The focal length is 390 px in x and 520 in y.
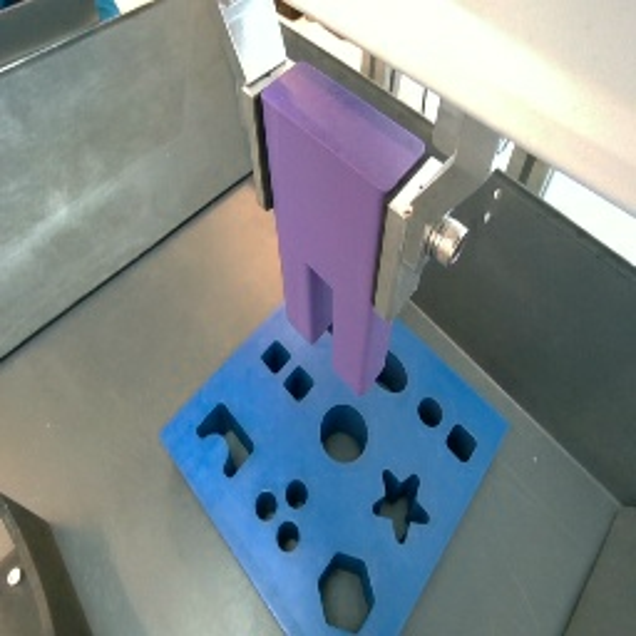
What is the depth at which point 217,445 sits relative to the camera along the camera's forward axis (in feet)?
1.140

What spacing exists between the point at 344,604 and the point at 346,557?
43mm

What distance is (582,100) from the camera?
0.061 m

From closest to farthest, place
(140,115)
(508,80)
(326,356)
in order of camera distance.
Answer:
(508,80), (326,356), (140,115)

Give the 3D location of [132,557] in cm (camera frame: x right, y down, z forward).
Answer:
(-16.3, 16.5, 35.3)

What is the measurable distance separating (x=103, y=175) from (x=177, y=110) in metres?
0.122

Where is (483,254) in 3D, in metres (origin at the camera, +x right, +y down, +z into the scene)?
(0.175, -0.048, 0.392)

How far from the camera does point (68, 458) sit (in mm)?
394

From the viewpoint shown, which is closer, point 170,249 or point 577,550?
point 577,550

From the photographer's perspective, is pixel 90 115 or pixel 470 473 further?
pixel 90 115

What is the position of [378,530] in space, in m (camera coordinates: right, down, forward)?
(0.055, 0.130, 0.314)

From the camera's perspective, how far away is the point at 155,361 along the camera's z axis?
1.461 feet

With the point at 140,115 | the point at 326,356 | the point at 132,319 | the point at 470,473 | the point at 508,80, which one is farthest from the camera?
the point at 140,115

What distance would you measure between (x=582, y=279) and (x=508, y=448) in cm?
14.6

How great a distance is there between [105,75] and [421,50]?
0.546 metres

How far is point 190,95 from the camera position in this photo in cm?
54.7

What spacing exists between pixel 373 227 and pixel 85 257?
480mm

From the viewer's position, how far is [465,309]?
1.410 ft

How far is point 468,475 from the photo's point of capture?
1.095ft

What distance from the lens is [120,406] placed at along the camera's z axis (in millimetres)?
420

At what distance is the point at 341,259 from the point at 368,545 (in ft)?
0.774

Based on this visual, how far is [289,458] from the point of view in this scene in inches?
13.46

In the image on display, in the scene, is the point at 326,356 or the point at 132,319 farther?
the point at 132,319
